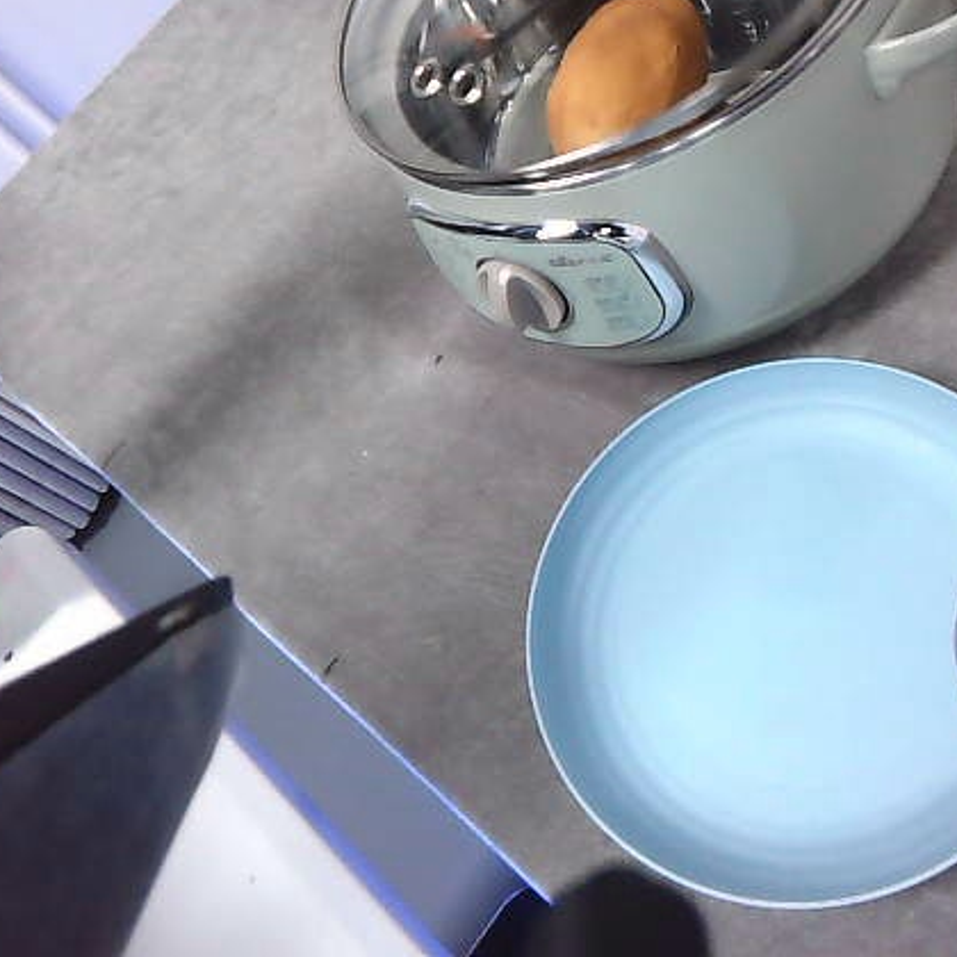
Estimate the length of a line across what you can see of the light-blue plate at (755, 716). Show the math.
True size ≈ 19.8 cm
Opposite edges: (688, 883), (908, 375)
Apparent size = √((908 − 688)² + (883 − 375)²) = 554 px
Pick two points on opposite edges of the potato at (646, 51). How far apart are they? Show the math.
True size ≈ 7.6 cm
Opposite edges: (548, 100), (703, 23)
Apparent size = √((703 − 548)² + (100 − 23)²) = 173 px
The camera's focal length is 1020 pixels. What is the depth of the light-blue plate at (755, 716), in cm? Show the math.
Depth = focal length × true size ÷ apparent size = 1020 × 19.8 ÷ 554 = 36.5 cm
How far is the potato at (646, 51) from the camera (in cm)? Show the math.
Depth = focal length × true size ÷ apparent size = 1020 × 7.6 ÷ 173 = 44.8 cm
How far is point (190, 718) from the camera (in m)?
0.11
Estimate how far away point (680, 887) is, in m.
0.35
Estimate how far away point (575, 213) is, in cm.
36.7
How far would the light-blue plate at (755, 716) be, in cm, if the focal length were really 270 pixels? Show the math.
Depth = focal length × true size ÷ apparent size = 270 × 19.8 ÷ 554 = 9.6 cm
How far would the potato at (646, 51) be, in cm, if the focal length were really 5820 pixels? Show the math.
Depth = focal length × true size ÷ apparent size = 5820 × 7.6 ÷ 173 = 255.7 cm
